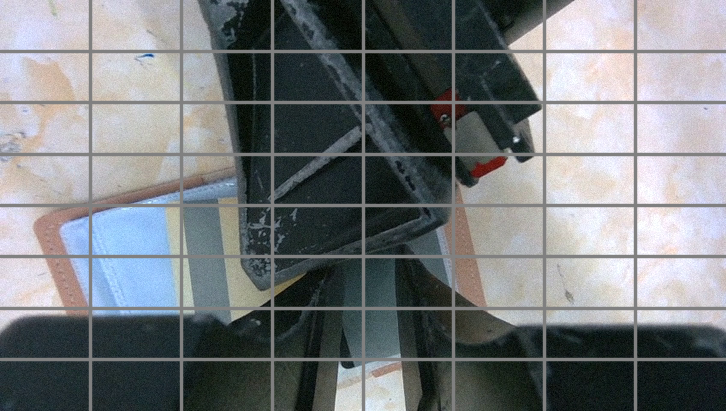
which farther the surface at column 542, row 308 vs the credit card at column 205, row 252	The surface at column 542, row 308
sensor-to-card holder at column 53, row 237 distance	13.6 centimetres
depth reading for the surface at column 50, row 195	13.5 centimetres
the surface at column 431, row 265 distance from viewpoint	15.9 centimetres
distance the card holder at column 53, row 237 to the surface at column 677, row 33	29.7 centimetres
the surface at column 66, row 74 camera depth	13.3 centimetres
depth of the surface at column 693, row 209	19.8 centimetres
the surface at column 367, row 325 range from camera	15.4 centimetres
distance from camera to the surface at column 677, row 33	18.8 centimetres
